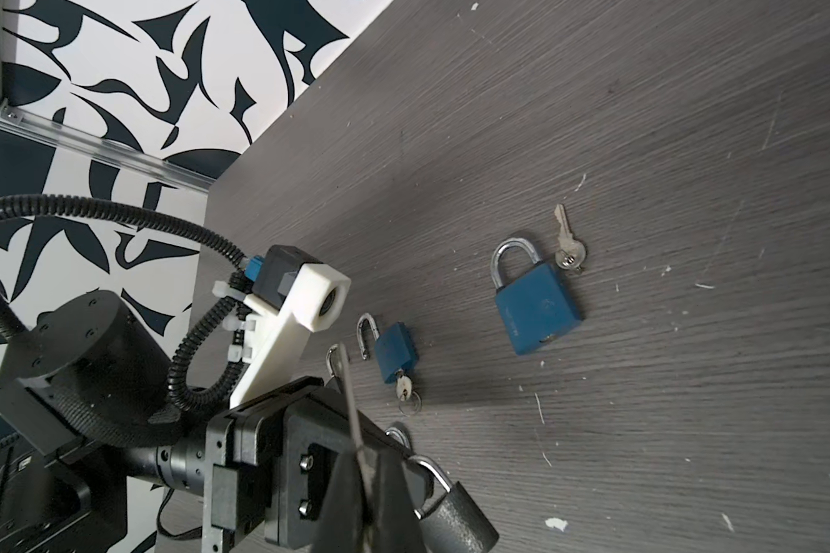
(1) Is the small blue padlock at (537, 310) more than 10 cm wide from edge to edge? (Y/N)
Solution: N
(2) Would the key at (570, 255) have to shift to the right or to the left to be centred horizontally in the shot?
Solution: left
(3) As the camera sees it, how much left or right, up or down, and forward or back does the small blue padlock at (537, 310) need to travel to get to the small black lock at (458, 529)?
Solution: left 6.3 cm, then down 8.6 cm, then back 6.2 cm
